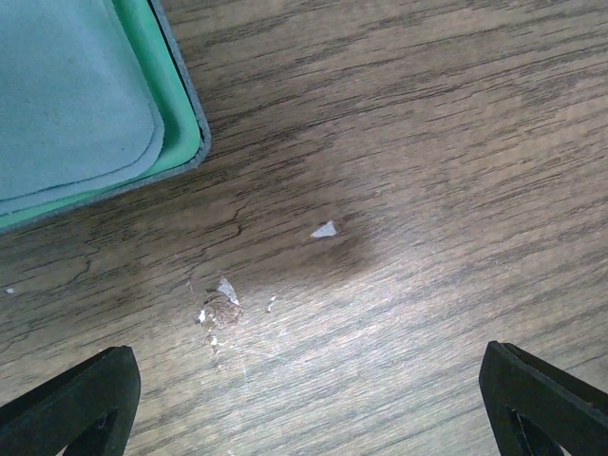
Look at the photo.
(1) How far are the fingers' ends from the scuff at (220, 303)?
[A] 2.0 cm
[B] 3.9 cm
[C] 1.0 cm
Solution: B
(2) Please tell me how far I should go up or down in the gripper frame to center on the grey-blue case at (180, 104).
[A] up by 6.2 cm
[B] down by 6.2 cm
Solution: A
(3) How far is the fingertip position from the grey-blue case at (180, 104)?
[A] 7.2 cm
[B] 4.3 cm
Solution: A
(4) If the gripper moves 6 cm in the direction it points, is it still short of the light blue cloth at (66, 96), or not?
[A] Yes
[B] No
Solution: B
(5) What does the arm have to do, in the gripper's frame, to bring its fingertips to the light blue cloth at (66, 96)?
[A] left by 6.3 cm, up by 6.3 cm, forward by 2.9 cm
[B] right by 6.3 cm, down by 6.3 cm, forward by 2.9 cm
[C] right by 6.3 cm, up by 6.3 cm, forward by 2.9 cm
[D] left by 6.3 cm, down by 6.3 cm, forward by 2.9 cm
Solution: A
